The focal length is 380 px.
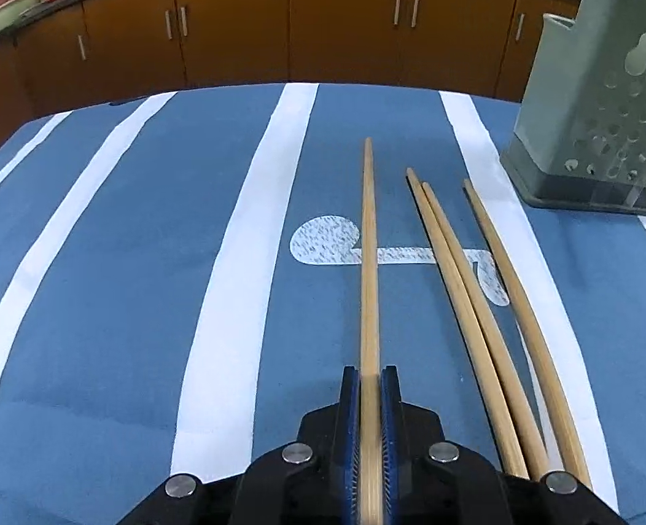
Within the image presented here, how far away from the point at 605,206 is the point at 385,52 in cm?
116.3

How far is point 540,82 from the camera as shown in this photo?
0.17 m

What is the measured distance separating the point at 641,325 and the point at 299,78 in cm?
130.0

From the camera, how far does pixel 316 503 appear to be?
0.06 meters

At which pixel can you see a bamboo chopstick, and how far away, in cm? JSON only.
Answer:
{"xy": [369, 254], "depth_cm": 16.2}

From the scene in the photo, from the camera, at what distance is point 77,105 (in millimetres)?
1202

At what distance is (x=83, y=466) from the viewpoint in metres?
0.10

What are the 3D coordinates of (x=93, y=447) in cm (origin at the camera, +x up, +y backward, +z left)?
(-6.5, -10.9, 8.8)

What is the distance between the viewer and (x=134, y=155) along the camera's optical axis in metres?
0.24

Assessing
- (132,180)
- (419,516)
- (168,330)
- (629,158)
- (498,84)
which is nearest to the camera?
(419,516)

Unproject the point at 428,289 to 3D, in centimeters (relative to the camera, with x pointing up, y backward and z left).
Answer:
(-1.1, -15.5, -4.4)

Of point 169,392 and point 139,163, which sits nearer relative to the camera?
point 169,392

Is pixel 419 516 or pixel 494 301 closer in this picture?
pixel 419 516

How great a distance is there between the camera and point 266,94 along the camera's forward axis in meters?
0.29

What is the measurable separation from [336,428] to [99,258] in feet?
0.50

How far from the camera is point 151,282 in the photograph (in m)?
0.16

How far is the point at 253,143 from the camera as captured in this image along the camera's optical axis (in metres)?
0.24

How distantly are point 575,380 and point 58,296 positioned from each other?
9.39 inches

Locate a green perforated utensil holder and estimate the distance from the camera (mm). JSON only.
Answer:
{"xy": [618, 113], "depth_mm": 143}
